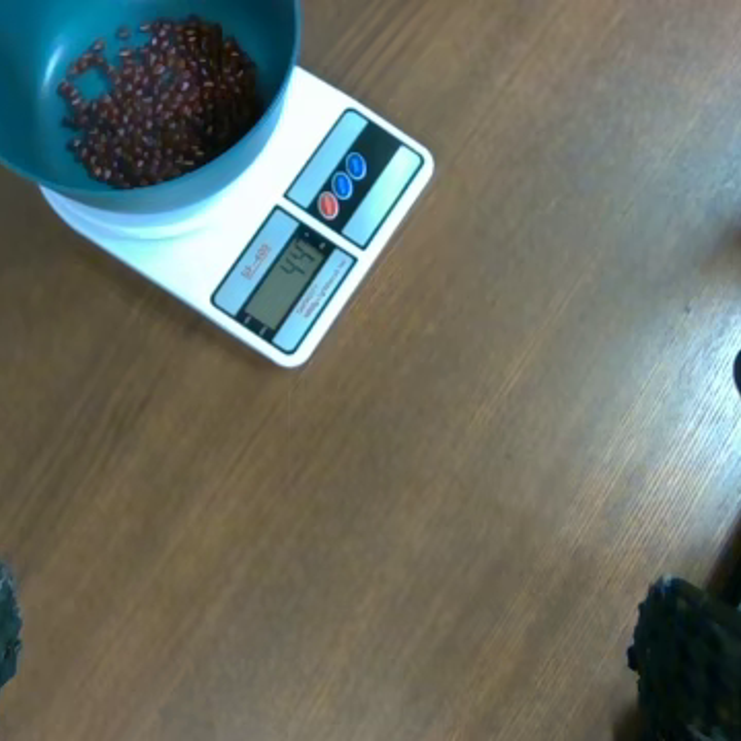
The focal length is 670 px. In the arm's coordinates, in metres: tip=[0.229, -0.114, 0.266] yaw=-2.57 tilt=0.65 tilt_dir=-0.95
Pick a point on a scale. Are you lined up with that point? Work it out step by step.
Scale: at (262, 256)
Spot straight below the gripper: (355, 532)
Gap right in the image ≈ -0.052 m
Gap up in the image ≈ 0.151 m
Image right, in the arm's axes = (cos(yaw), sin(yaw)) = (cos(-2.57), sin(-2.57)) = (-0.841, -0.541)
Image up, in the arm's axes = (-sin(yaw), cos(yaw)) = (0.541, -0.841)
Move = gap right × image right + gap up × image up = -0.052 × (-0.841, -0.541) + 0.151 × (0.541, -0.841) = (0.125, -0.099) m
Target = tip + move = (0.229, -0.114) + (0.125, -0.099) = (0.354, -0.213) m
Length of the move = √(0.125² + (-0.099)²) = 0.159 m
Lined up (within 0.02 m)? 0.159 ≥ 0.02, so no
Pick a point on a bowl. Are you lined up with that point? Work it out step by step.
Bowl: at (15, 40)
Spot straight below the gripper: (355, 532)
Gap right in the image ≈ -0.178 m
Gap up in the image ≈ 0.251 m
Image right, in the arm's axes = (cos(yaw), sin(yaw)) = (cos(-2.57), sin(-2.57)) = (-0.841, -0.541)
Image up, in the arm's axes = (-sin(yaw), cos(yaw)) = (0.541, -0.841)
Move = gap right × image right + gap up × image up = -0.178 × (-0.841, -0.541) + 0.251 × (0.541, -0.841) = (0.285, -0.115) m
Target = tip + move = (0.229, -0.114) + (0.285, -0.115) = (0.514, -0.229) m
Length of the move = √(0.285² + (-0.115)²) = 0.307 m
Lined up (within 0.02 m)? 0.307 ≥ 0.02, so no
